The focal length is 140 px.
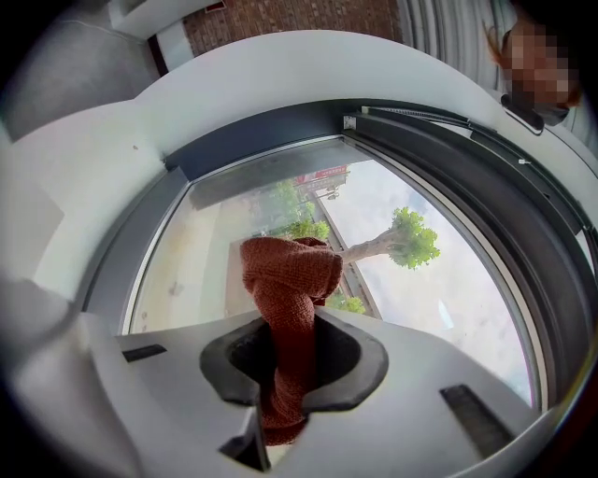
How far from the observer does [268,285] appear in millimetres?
81

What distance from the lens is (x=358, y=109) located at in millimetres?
364

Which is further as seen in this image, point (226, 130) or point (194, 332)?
point (226, 130)

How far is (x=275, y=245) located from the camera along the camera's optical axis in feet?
0.297

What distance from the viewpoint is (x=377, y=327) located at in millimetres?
63

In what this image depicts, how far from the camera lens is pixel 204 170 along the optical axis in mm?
414

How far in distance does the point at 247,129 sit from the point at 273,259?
18.36 inches

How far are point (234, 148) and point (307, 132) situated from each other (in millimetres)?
249

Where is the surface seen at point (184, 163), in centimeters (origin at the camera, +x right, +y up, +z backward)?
(-38.5, 24.4, -37.5)

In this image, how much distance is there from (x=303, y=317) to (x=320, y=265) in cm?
3.3

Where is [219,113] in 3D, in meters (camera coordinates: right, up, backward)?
(-0.248, 0.385, -0.328)

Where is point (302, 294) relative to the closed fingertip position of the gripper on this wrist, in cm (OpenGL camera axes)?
(1.0, 1.8, 2.6)

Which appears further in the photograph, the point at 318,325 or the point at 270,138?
the point at 270,138

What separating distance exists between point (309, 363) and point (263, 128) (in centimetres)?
52.7

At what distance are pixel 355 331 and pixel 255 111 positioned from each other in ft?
1.812

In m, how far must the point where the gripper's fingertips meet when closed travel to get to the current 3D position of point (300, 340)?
0.035

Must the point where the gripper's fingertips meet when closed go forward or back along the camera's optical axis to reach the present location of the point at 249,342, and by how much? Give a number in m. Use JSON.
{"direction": "back", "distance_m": 0.044}

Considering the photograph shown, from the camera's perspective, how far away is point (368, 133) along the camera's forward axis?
0.337 m

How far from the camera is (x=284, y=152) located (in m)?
0.442

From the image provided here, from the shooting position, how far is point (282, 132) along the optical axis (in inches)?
15.53

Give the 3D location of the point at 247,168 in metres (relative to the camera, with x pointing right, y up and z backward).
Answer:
(-0.169, 0.223, -0.433)

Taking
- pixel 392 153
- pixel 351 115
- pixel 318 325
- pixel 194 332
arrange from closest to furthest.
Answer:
pixel 194 332
pixel 318 325
pixel 392 153
pixel 351 115

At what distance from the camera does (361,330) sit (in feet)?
0.209

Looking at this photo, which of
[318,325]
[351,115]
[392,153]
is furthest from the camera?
[351,115]

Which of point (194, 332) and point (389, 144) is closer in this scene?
point (194, 332)

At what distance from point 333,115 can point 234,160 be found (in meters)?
0.359

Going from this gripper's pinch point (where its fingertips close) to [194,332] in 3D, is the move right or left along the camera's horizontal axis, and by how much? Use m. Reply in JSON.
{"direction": "left", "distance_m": 0.048}
